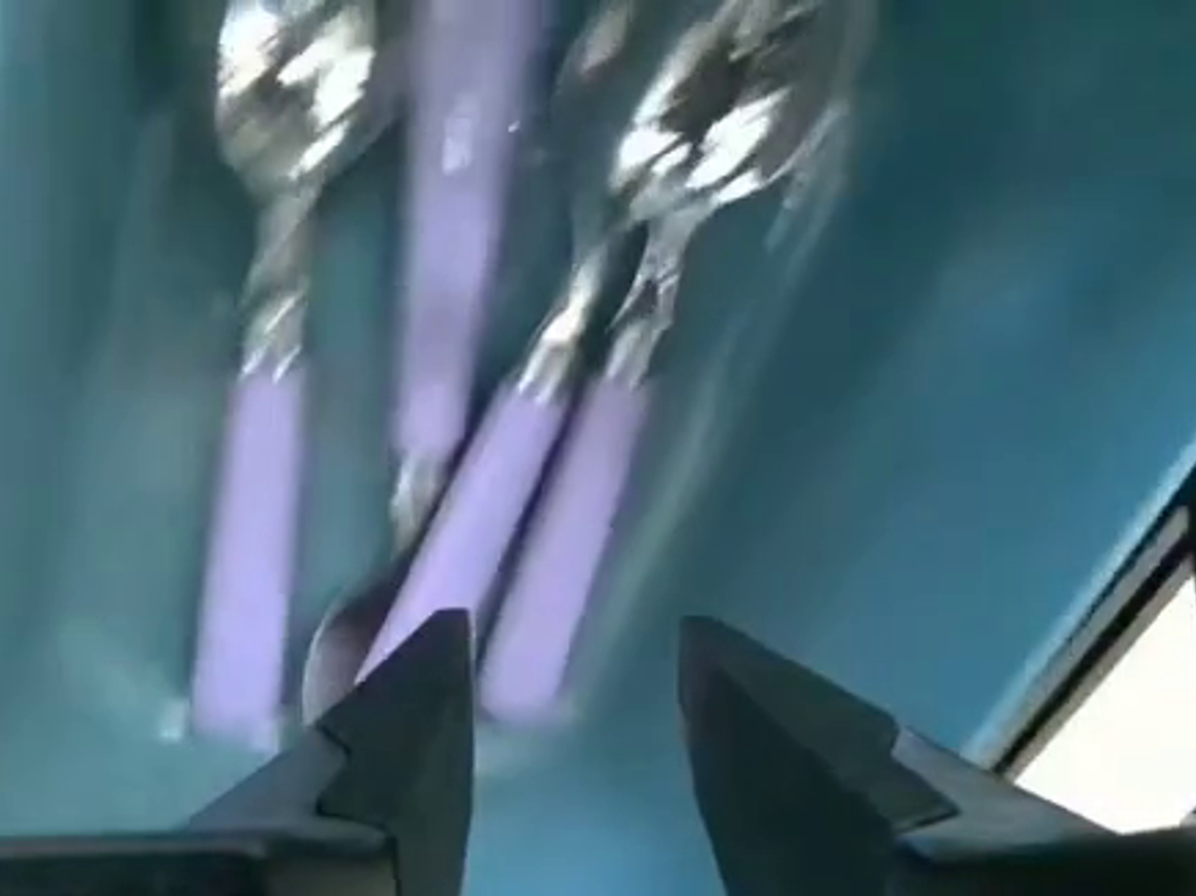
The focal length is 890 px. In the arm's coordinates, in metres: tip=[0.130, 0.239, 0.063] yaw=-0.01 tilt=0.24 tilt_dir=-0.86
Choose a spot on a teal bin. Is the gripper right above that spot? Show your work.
Teal bin: at (938, 551)
Where the gripper would land: (515, 418)
Error right in the picture ≈ 0.059 m
Error up in the picture ≈ -0.005 m
Picture right, in the arm's axes = (cos(yaw), sin(yaw)) = (cos(-0.01), sin(-0.01)) = (1.000, -0.010)
Picture up, in the arm's axes = (-sin(yaw), cos(yaw)) = (0.010, 1.000)
Move = error right * picture right + error up * picture up = 0.059 * (1.000, -0.010) + (-0.005) * (0.010, 1.000) = (0.059, -0.006) m
Goal = tip + move = (0.130, 0.239) + (0.059, -0.006) = (0.189, 0.233) m
Distance to move = sqrt(0.059^2 + (-0.006)^2) = 0.059 m
Lined up (within 0.02 m)? 0.059 >= 0.02, so no
